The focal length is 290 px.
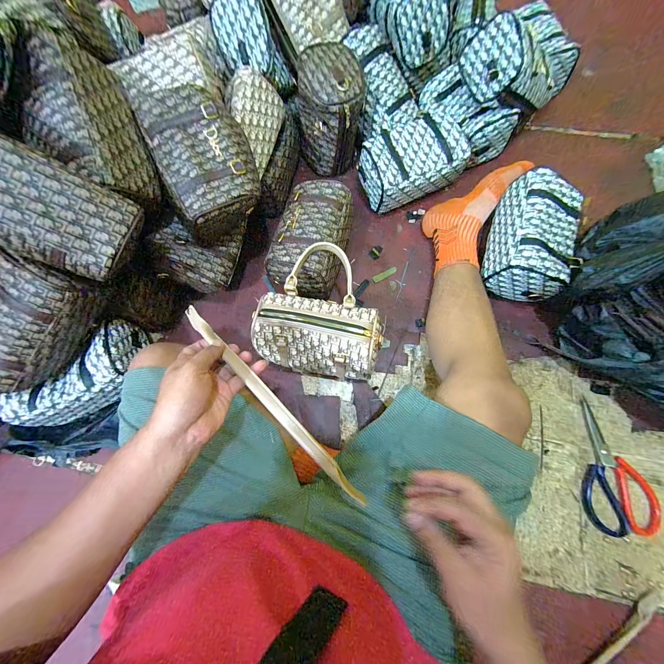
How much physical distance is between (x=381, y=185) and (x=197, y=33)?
0.564 m

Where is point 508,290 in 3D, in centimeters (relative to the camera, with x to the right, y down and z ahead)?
(35.3, -8.2, 57.8)

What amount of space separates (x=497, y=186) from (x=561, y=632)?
0.793 metres

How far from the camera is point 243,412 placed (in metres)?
0.457

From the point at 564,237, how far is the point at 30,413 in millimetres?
1029

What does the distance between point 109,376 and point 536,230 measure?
0.805 m

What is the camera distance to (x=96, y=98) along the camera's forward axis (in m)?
0.436

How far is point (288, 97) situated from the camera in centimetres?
74.4

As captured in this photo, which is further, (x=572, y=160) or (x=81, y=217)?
(x=572, y=160)

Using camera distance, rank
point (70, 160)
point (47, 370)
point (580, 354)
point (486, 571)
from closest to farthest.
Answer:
point (486, 571), point (70, 160), point (47, 370), point (580, 354)

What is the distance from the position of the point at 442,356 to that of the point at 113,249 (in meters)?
0.518

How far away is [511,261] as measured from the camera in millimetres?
521

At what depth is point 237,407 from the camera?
1.502ft

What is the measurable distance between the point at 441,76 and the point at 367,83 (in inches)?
8.52

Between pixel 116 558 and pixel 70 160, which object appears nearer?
pixel 116 558

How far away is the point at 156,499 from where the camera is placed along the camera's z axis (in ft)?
0.931

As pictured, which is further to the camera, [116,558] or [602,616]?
[602,616]

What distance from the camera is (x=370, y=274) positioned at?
66.9cm

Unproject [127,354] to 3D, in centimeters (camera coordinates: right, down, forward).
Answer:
(-38.3, 4.1, 54.3)

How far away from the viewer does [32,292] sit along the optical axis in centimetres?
41.4

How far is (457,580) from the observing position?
253 mm

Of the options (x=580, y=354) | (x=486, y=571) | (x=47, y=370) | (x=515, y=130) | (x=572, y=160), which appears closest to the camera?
(x=486, y=571)

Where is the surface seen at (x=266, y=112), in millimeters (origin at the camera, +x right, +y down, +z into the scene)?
(-137, -463, 610)
